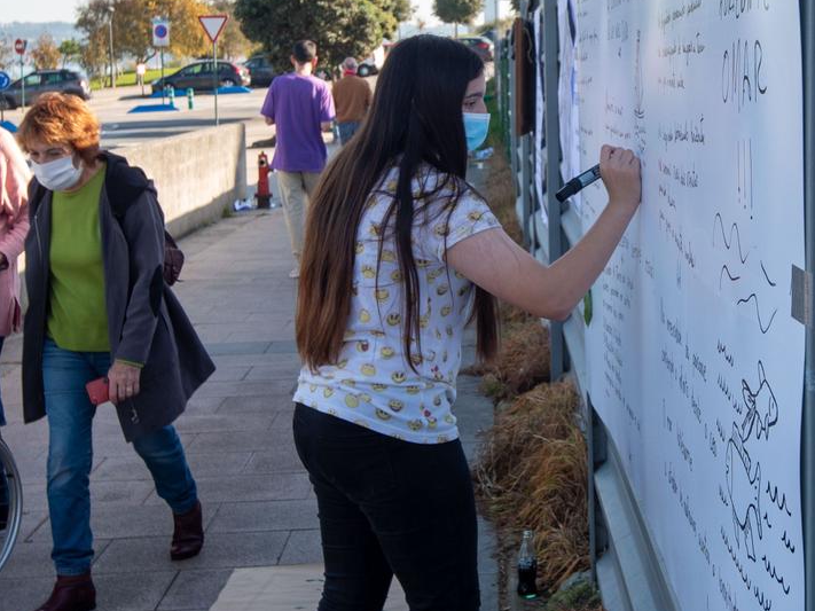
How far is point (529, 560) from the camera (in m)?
5.332
